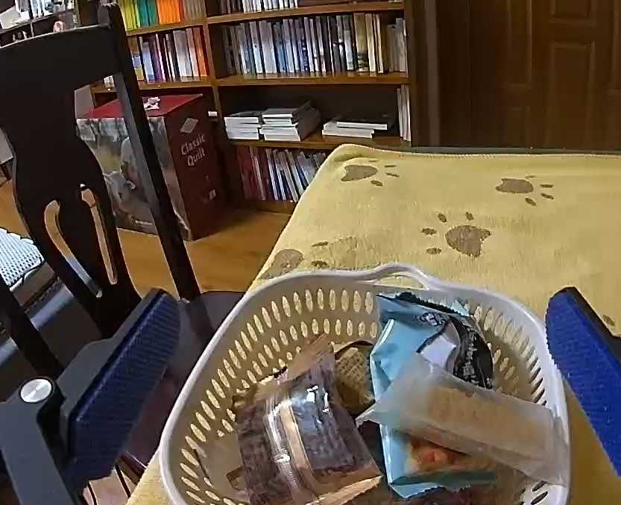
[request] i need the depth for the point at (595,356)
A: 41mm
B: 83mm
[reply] B
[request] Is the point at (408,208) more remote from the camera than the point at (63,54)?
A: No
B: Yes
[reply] A
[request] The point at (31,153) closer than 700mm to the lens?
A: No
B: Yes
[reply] B
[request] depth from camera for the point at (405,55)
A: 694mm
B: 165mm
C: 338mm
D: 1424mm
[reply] D
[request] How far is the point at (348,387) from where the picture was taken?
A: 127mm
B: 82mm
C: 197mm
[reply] C
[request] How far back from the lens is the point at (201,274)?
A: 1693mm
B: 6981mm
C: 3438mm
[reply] A
